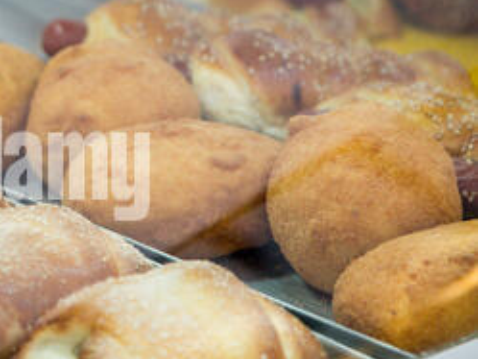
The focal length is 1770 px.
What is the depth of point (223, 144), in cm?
88.1
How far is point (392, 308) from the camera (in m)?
0.778
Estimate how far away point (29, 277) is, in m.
0.734
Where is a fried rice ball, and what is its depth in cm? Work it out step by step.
Pixel: (356, 187)
Opposite edges: (271, 229), (442, 146)
Size in the image = √((442 − 271)² + (229 − 146)²) = 190 px
True size ≈ 9.0 cm
Depth = focal length × true size / size in the image = 1770 × 9.0 / 190 = 83.8 cm
